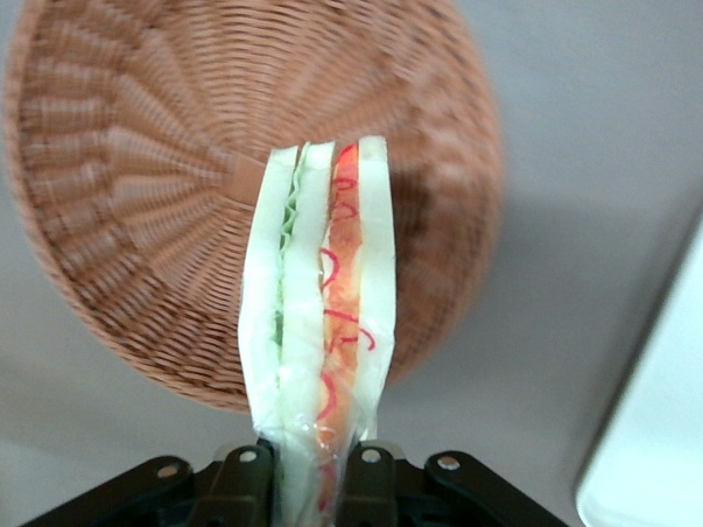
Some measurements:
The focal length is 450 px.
(1) Find the difference in distance from the camera, the spot at pixel (619, 136) versus the sandwich at pixel (320, 327). Measure in centimetres.
Solution: 12.0 centimeters.
(2) Looking at this photo, what's the depth of the cream tray at pixel (660, 455), in centimetres?
Solution: 30.7 centimeters.
(3) What is the depth value of the spot at pixel (500, 371), in centimetres?
Solution: 31.4 centimeters.
